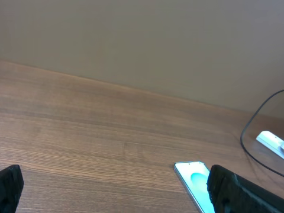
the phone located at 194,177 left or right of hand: right
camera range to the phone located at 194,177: 0.340 meters
